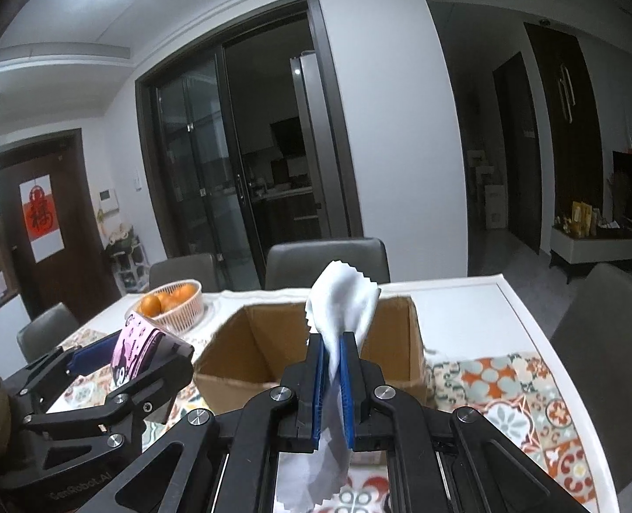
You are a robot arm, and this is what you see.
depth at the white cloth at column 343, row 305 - 0.5 feet
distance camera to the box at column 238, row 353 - 1.1 feet
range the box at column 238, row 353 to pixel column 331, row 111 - 4.3 feet
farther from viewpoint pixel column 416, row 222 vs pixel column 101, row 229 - Pixel column 101, row 229
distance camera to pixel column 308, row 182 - 12.3 feet
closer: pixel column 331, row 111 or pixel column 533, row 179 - Pixel column 331, row 111
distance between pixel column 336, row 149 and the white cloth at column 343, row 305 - 4.5 feet
